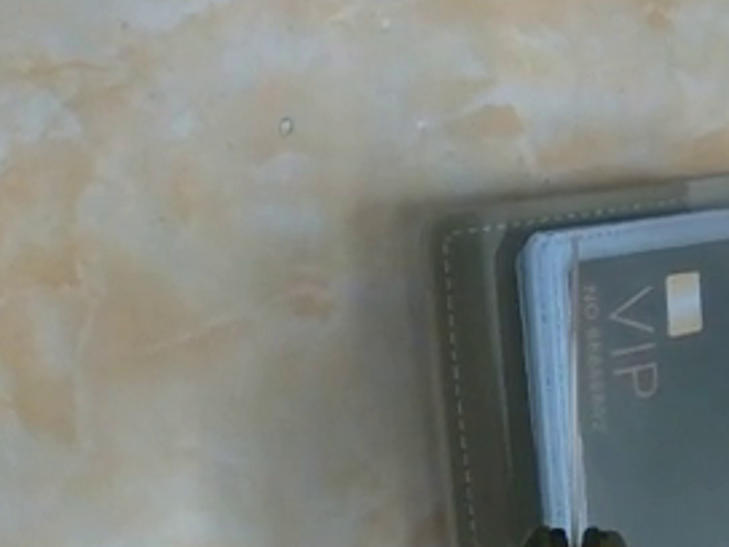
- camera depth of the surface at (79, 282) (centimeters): 18.7
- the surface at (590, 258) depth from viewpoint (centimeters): 19.2
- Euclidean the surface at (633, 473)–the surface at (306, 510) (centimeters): 5.7
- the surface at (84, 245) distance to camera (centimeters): 18.7
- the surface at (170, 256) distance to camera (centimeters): 19.1
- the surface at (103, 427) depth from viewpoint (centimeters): 18.8
